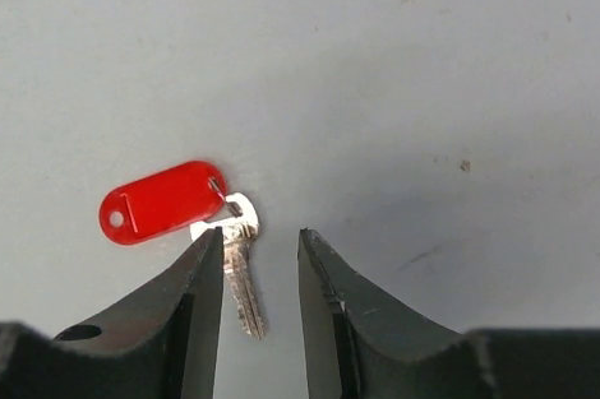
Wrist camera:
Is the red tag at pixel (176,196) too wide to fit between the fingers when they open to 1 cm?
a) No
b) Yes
b
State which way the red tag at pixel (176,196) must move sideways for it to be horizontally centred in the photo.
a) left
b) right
b
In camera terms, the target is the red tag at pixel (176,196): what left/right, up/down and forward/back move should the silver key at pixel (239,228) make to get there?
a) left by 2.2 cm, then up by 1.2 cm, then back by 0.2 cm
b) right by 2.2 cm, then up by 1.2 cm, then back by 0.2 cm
a
